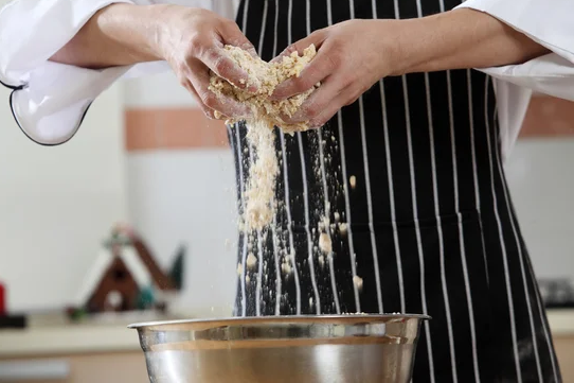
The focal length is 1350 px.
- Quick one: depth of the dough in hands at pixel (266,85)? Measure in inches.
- Approximately 69.9 in
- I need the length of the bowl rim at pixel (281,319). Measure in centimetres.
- Approximately 36.1 cm
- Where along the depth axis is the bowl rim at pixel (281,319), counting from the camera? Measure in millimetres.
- Approximately 1583 mm
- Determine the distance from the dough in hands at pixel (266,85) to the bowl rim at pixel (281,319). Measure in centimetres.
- Approximately 34.6 cm
